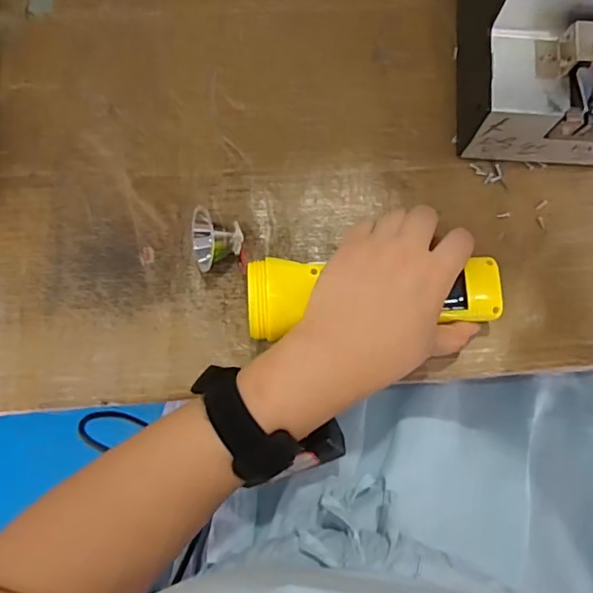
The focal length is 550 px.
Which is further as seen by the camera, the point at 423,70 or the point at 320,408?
the point at 423,70

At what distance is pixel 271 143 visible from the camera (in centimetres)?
40.1

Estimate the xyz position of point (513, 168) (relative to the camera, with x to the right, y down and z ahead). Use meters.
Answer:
(0.161, -0.096, 0.391)

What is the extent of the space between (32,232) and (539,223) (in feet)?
1.20

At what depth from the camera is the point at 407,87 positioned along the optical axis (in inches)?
15.78

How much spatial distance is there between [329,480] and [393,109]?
0.28 m

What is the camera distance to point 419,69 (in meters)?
0.40

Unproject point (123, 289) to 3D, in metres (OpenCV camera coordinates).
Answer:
(-0.119, -0.007, 0.389)

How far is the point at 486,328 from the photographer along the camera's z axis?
1.228 feet

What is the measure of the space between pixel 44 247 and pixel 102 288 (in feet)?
0.18

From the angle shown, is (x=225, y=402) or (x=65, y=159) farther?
(x=65, y=159)

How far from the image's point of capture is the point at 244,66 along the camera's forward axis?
0.41 metres

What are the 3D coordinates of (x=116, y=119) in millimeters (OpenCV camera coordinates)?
(-134, -134, 405)

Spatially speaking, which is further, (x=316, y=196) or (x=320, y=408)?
(x=316, y=196)

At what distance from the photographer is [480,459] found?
43.6 centimetres

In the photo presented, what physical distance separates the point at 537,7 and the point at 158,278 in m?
0.30

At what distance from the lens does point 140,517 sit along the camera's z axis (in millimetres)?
303

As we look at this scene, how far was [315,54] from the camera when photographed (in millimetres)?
407

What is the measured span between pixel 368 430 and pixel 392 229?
0.18 m

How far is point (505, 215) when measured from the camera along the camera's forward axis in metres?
0.39

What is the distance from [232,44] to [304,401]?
279mm
